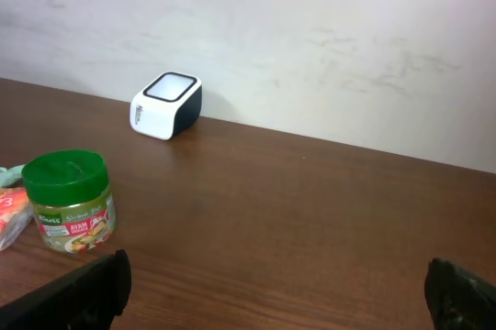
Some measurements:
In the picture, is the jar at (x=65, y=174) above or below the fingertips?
above
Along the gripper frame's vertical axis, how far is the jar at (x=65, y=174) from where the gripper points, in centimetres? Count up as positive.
-4.9
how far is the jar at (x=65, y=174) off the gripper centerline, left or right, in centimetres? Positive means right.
-18.6
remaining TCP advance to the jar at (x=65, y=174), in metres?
0.166
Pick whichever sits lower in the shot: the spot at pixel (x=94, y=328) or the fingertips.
the spot at pixel (x=94, y=328)
